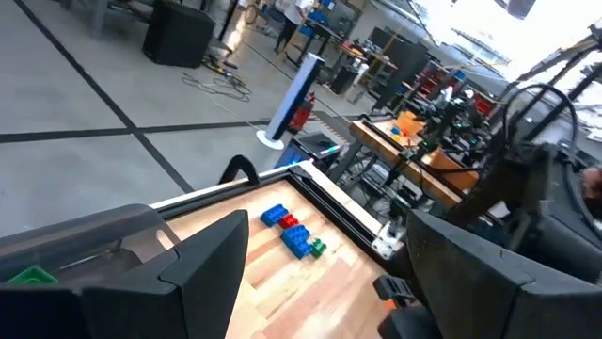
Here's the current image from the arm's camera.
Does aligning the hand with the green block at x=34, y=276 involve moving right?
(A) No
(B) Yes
A
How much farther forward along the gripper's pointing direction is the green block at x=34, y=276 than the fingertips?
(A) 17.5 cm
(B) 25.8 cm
A
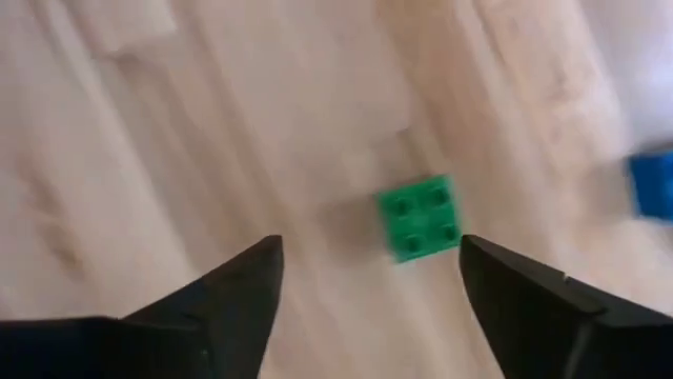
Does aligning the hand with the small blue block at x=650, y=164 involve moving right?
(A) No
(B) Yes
B
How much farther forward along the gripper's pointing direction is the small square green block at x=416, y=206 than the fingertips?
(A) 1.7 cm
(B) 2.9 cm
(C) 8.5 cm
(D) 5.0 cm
D
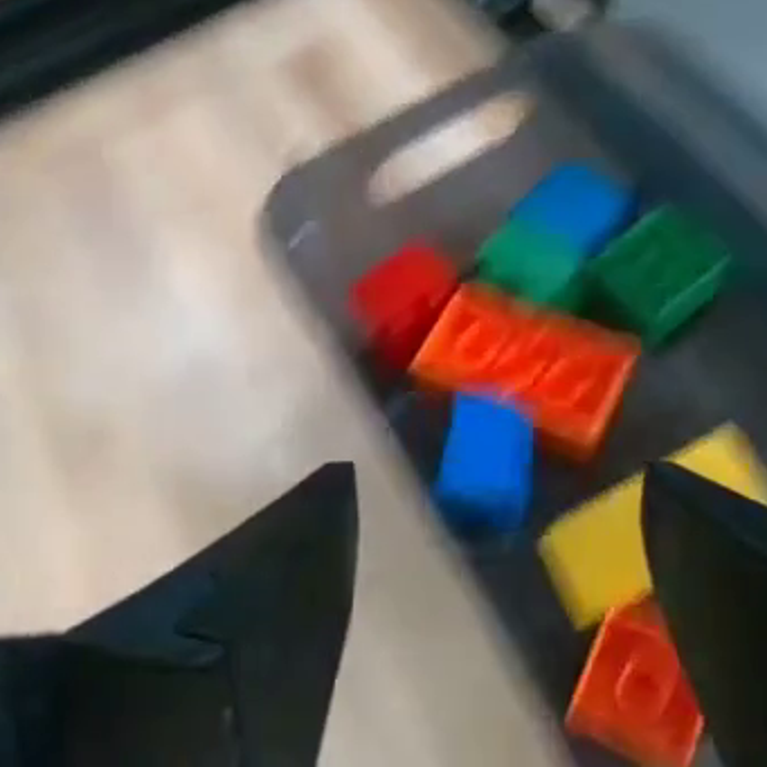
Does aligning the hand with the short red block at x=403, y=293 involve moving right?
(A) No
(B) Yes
A
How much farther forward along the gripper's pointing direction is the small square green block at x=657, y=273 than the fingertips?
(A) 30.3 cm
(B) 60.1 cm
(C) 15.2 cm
C
